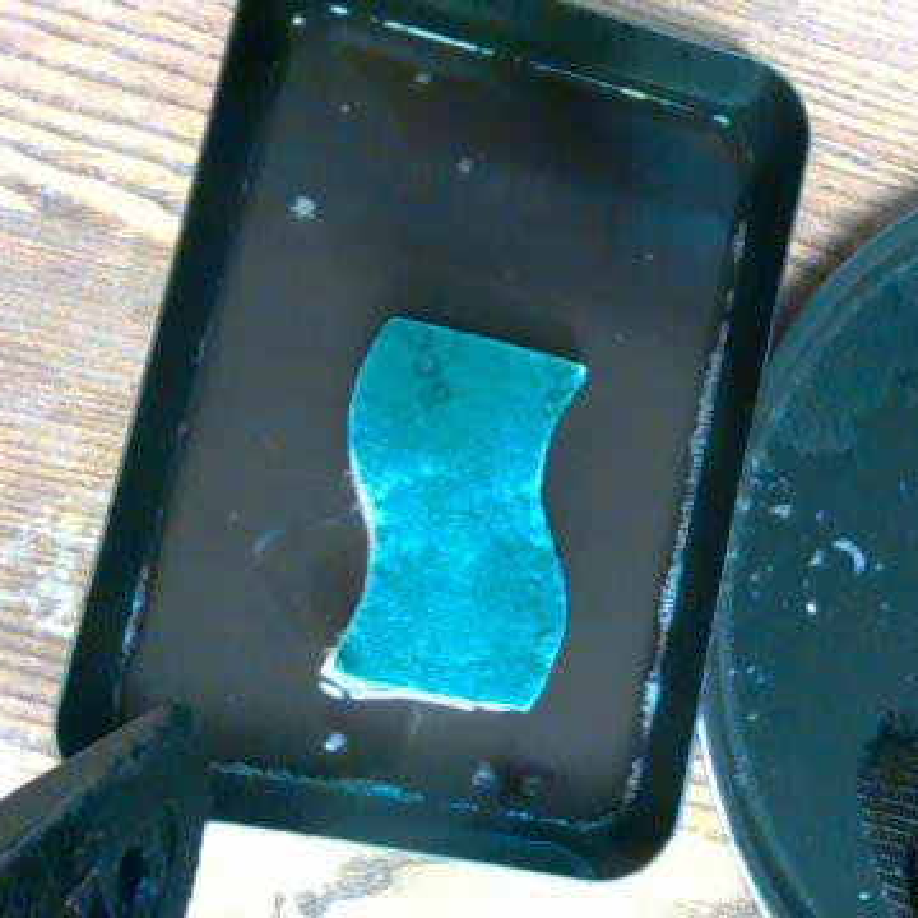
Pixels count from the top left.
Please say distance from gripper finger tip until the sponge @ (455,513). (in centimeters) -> approx. 17.5 centimeters
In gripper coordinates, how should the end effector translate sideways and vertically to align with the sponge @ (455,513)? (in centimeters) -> left 2.7 centimeters, then down 6.1 centimeters
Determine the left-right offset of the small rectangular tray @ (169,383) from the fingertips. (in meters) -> left 0.115 meters
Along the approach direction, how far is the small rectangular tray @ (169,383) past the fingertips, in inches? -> approx. 6.7 inches
